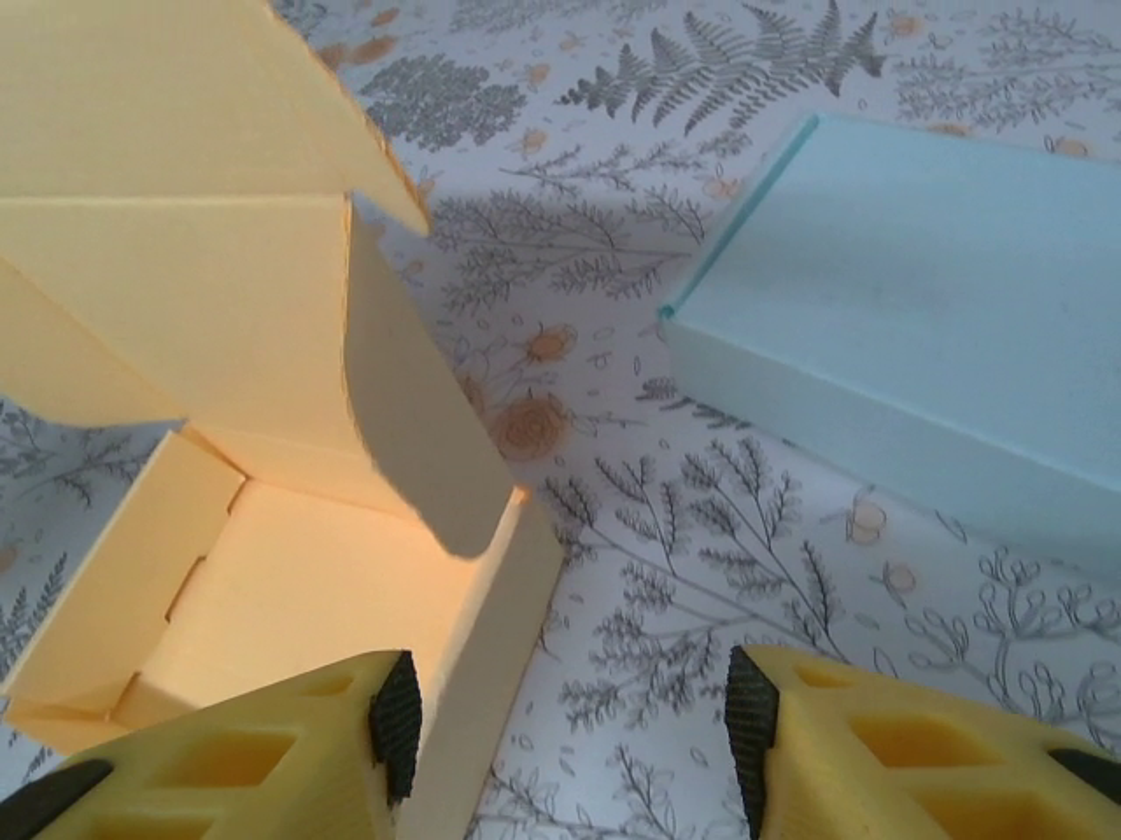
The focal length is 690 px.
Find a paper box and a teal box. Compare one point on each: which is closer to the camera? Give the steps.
Paper box: pixel (333, 511), depth: about 26.2 cm
Teal box: pixel (901, 301), depth: about 19.0 cm
Compare the depths: 19.0 < 26.2
Answer: teal box
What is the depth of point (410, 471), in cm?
13.8
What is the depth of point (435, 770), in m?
0.170
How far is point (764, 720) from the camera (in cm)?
7.8
